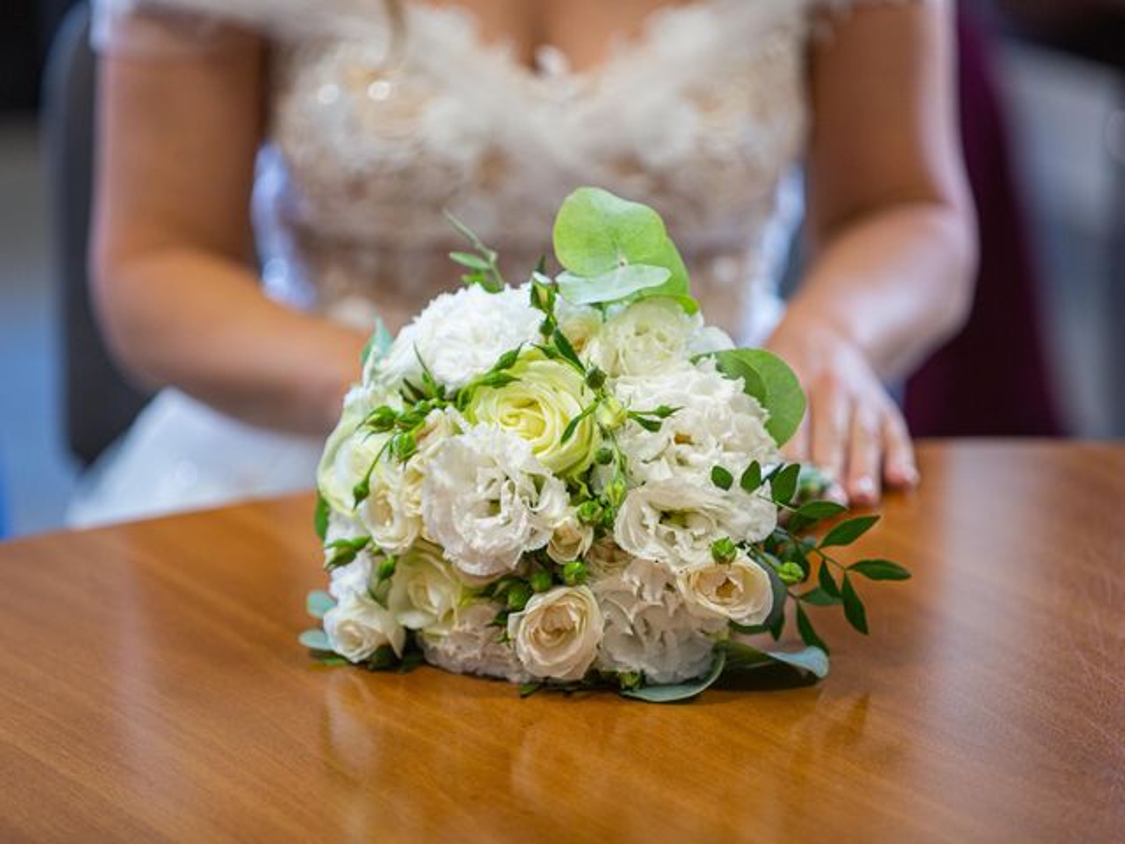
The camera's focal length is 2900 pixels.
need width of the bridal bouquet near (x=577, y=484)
25 centimeters
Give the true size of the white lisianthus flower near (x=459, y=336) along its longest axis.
8 centimeters
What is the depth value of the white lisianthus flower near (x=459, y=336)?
132 centimeters
